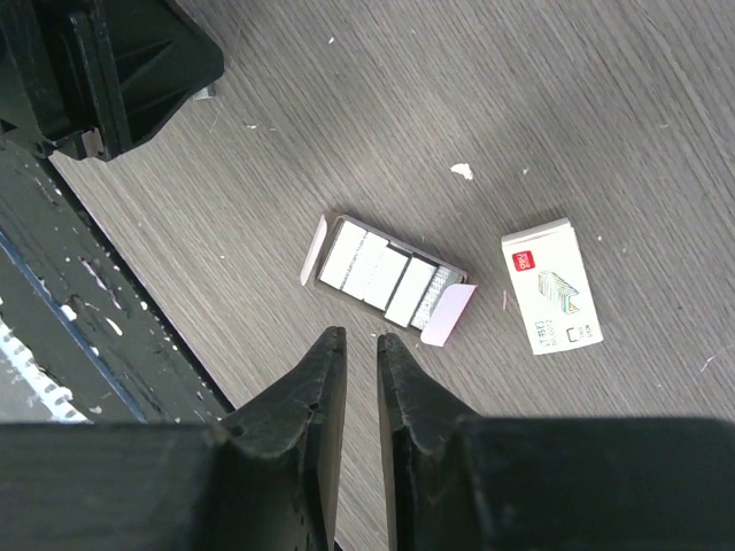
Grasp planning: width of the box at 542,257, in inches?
1.2

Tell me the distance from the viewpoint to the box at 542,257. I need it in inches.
8.4

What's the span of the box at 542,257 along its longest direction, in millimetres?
58

